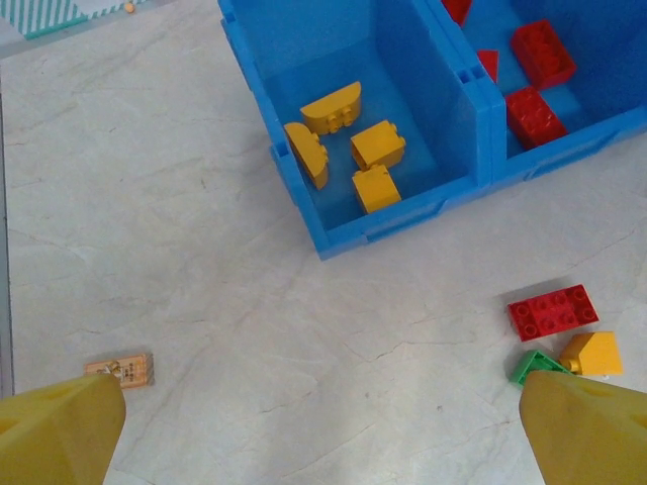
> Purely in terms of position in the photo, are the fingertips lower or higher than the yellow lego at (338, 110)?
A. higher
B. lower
B.
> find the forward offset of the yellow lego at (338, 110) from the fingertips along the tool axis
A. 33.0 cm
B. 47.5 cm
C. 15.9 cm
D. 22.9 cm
A.
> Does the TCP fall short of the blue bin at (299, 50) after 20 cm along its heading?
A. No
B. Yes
B.
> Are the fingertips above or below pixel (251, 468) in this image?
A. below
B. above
B.
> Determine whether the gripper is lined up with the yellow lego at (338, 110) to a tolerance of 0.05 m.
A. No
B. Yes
B.
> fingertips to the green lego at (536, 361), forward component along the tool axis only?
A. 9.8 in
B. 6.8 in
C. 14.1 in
B.
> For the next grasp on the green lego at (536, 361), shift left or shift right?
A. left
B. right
B.
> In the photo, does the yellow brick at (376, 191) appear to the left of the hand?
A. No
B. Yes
A.
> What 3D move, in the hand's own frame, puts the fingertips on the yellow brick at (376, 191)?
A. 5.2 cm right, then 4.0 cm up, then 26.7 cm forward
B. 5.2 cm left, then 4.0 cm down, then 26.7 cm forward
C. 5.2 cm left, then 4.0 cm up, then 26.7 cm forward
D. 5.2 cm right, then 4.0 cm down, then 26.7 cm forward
D.
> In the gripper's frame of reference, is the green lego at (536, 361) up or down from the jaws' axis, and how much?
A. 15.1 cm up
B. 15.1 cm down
B.
